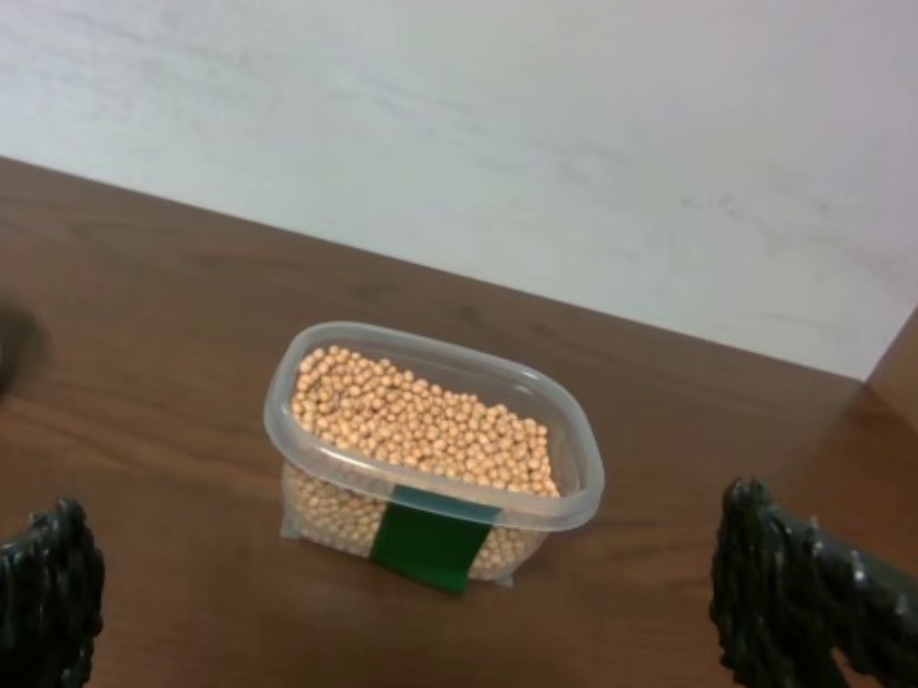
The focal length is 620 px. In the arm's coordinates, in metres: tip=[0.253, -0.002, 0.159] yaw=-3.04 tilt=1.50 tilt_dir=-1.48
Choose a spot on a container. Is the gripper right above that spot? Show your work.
Container: pixel (435, 501)
Spot straight below the gripper: below the picture
Offset right in the picture ≈ 0.040 m
Offset up in the picture ≈ 0.125 m
Picture right, in the arm's axes = (cos(yaw), sin(yaw)) = (cos(-3.04), sin(-3.04)) = (-0.995, -0.101)
Picture up, in the arm's axes = (-sin(yaw), cos(yaw)) = (0.101, -0.995)
Move = offset right · picture right + offset up · picture up = 0.040 · (-0.995, -0.101) + 0.125 · (0.101, -0.995) = (-0.027, -0.128) m
Goal = tip + move = (0.253, -0.002) + (-0.027, -0.128) = (0.226, -0.130) m
Distance to move = √((-0.027)² + (-0.128)²) = 0.131 m
Lined up (within 0.02 m)? 0.131 ≥ 0.02, so no
